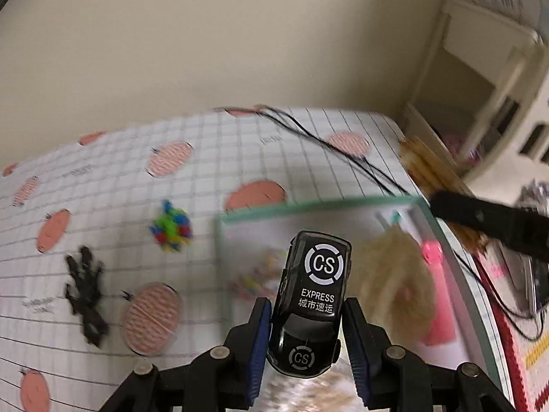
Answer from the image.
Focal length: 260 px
(1) I need the width of the black toy car. Roughly is fine.
Solution: 1in.
(2) Tell me the distance from the viewpoint to the teal-rimmed white tray. Roughly is fine.
Solution: 10in.
(3) Estimate the distance between the camera and the black toy car. Roughly is fine.
Solution: 4in.
